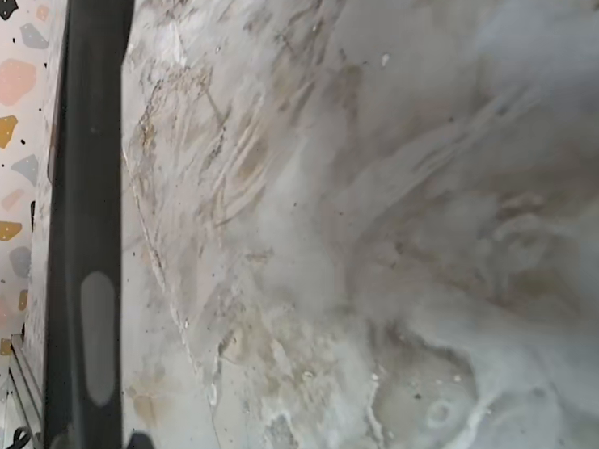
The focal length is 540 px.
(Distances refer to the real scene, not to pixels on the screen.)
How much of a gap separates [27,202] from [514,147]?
62.6cm

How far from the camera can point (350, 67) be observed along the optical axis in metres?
0.19

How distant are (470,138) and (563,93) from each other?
0.074 feet

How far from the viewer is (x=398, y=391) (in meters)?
0.17

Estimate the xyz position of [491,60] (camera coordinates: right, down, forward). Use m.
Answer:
(0.043, -0.038, 0.153)

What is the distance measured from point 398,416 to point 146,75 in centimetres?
22.9

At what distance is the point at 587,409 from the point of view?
139mm

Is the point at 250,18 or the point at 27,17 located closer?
the point at 250,18

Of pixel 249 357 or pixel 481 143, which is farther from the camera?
pixel 249 357

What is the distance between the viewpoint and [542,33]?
14.4 centimetres

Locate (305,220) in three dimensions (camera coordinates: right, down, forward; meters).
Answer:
(0.000, -0.002, 0.205)

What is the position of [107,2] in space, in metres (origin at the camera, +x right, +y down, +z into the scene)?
(-0.036, -0.040, 0.097)

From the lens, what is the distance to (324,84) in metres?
0.20

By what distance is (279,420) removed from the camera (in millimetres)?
215

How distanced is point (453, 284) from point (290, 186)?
6.9cm

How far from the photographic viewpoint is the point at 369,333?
0.18 meters

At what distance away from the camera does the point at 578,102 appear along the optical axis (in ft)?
0.46

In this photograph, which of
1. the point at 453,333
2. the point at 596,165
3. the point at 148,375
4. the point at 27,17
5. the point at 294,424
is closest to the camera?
the point at 596,165

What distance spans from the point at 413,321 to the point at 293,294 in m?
0.05

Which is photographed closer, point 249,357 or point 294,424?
point 294,424

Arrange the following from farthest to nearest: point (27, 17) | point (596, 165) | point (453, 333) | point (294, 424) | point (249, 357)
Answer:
point (27, 17) → point (249, 357) → point (294, 424) → point (453, 333) → point (596, 165)

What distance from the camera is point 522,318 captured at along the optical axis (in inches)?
5.85
